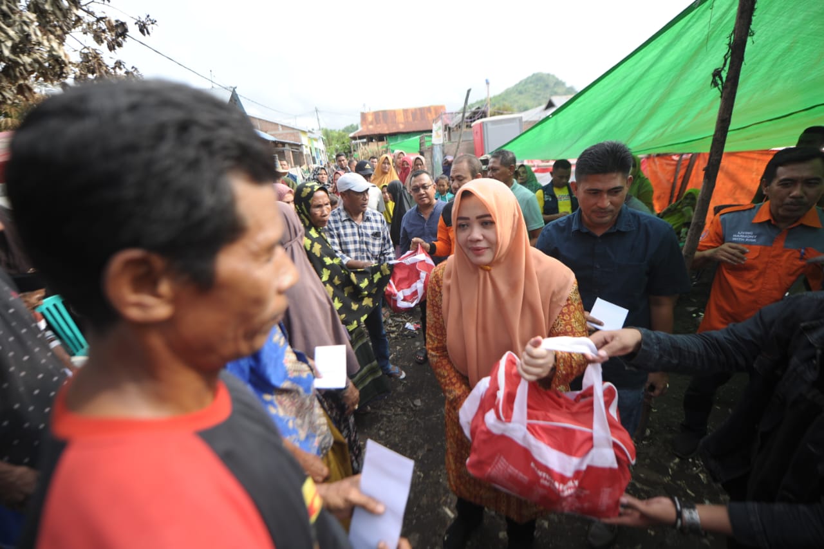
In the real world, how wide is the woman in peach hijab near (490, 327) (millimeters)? ~534 mm
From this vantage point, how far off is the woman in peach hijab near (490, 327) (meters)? ~1.477 m
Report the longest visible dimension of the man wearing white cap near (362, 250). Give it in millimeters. ~1368 mm
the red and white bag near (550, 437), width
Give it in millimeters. ~449 mm
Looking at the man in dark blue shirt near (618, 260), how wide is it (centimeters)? ~52.1 cm
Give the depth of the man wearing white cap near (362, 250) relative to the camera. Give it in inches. ~111.3 in
